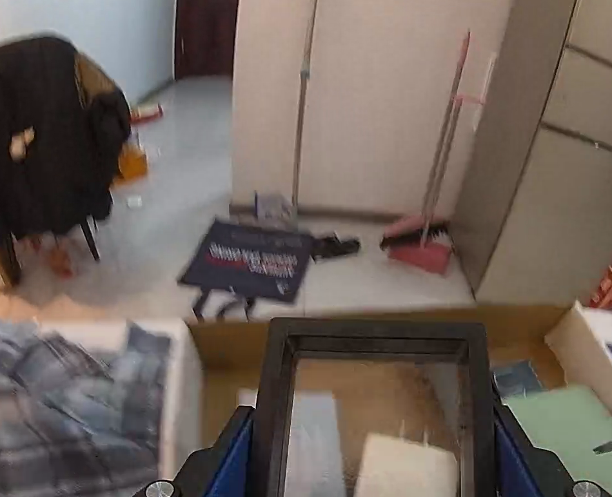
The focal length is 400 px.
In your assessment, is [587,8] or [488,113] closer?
[587,8]

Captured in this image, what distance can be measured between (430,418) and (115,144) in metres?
1.195

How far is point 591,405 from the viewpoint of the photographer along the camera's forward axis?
0.542 ft

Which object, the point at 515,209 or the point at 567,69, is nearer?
the point at 567,69

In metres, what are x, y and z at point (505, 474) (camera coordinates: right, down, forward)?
(0.049, 0.056, 0.078)

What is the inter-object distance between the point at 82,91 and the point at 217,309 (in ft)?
2.724

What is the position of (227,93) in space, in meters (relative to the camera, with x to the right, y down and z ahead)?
(-0.741, -1.401, 3.354)

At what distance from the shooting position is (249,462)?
0.095 m

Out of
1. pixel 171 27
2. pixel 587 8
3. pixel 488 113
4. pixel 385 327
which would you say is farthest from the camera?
pixel 171 27

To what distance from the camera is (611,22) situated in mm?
693

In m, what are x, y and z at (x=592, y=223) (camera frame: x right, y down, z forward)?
(0.935, -0.119, 1.068)

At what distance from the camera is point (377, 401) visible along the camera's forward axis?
0.195 metres

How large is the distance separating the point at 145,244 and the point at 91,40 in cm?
175.7

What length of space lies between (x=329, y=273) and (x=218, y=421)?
1.247 meters

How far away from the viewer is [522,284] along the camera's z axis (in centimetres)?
125.5

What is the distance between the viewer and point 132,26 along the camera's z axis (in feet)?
8.700

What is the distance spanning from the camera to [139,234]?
1588 mm

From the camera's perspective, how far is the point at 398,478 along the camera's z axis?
0.144 m

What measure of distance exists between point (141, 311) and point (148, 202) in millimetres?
734

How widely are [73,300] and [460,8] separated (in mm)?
1694

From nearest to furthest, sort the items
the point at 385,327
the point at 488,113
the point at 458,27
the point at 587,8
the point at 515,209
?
the point at 385,327, the point at 587,8, the point at 515,209, the point at 458,27, the point at 488,113

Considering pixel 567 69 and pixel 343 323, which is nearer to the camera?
pixel 343 323

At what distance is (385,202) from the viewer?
5.340 feet
